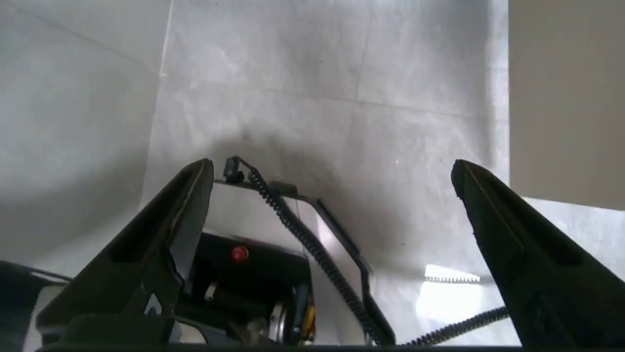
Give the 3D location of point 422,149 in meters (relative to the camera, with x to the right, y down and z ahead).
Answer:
(0.251, -0.057, 0.727)

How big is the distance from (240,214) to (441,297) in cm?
48.7

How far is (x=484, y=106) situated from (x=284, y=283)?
1.821ft

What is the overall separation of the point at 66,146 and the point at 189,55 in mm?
375

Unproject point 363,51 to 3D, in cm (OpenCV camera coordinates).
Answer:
(12.4, -29.1, 75.9)

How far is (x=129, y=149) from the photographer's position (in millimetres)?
855

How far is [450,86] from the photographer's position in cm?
71.0

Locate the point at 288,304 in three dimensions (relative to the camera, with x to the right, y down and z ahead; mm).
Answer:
(-37, 213, 525)

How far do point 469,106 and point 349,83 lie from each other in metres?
0.272

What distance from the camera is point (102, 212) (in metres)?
0.819

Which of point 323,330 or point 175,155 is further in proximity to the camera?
point 175,155

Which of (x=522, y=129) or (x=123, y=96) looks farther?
(x=123, y=96)

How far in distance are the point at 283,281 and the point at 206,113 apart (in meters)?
0.520

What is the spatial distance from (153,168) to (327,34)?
600 mm

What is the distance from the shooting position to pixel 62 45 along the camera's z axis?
63.5 centimetres

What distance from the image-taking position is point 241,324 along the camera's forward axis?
0.494 metres

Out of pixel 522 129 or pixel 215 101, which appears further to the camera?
pixel 215 101

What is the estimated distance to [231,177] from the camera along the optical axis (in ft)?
2.006

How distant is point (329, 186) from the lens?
0.781 m

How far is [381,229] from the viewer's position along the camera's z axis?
750 mm

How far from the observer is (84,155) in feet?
2.421
